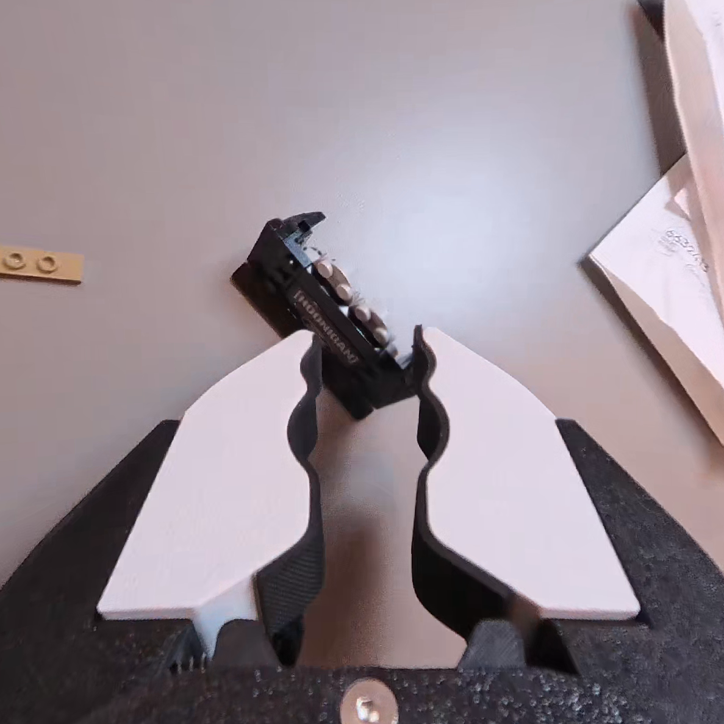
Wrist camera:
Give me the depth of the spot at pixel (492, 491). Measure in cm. 7.9 cm
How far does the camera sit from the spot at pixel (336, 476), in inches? 6.4 in
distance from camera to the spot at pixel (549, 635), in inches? 2.4 in
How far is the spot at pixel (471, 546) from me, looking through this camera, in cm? 7.0 cm
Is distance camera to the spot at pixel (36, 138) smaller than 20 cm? yes
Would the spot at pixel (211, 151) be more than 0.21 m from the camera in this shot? no
